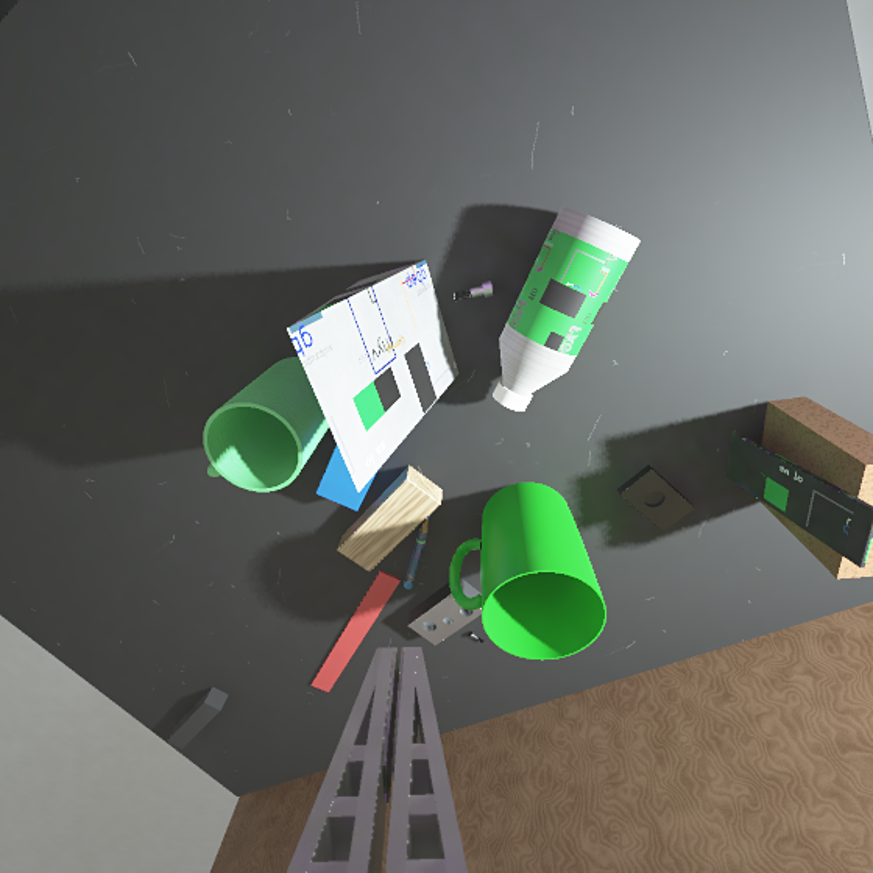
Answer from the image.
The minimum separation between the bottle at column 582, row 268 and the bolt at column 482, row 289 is 0.021 m.
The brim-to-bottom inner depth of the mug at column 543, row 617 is 0.127 m.
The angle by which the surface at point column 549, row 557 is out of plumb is 0°.
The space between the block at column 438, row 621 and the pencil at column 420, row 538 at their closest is 0.027 m.
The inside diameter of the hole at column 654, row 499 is 0.019 m.
